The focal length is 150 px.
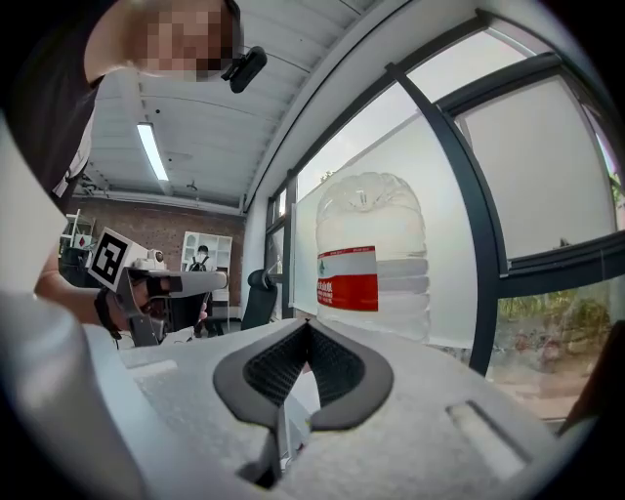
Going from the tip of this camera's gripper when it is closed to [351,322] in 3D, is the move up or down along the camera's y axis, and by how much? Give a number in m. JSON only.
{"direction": "down", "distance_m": 0.062}

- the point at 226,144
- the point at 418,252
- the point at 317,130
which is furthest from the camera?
the point at 226,144

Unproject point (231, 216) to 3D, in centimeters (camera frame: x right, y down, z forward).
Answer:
(-189.4, -75.7, 327.8)

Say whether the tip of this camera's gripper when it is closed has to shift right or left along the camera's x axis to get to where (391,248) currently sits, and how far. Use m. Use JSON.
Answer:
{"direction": "right", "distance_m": 0.128}

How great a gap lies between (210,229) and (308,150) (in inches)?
107.13

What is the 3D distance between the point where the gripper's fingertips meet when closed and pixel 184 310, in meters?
0.164

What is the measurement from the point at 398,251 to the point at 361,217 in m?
0.078

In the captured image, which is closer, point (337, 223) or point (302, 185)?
point (337, 223)

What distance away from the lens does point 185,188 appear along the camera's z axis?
2.541 metres

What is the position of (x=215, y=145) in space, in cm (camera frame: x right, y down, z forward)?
(-136.5, -147.5, 164.7)

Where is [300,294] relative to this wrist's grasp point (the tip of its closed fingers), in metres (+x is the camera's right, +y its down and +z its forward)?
(-0.104, 0.458, 1.456)

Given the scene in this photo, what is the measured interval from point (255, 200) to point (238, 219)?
1.007m

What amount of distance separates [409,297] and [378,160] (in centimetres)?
96.2

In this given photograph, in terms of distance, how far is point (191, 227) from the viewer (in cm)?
274.0

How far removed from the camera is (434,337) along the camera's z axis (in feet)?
1.608

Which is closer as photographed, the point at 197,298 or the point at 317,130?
the point at 197,298

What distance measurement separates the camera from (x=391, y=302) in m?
0.190

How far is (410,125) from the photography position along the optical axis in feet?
2.040

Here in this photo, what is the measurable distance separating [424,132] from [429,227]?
1.769 ft

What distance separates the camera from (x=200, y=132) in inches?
54.23

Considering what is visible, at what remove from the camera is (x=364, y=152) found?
930mm

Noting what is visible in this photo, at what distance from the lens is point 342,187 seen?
0.257m

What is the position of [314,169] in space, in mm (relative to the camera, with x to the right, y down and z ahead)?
(52, -907, 1590)

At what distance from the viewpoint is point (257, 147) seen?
1.828 metres

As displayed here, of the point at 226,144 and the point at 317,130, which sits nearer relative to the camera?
the point at 317,130

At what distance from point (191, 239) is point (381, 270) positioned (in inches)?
138.47

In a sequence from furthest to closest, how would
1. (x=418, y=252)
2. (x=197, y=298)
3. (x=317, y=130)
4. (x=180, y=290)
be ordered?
(x=317, y=130), (x=418, y=252), (x=197, y=298), (x=180, y=290)
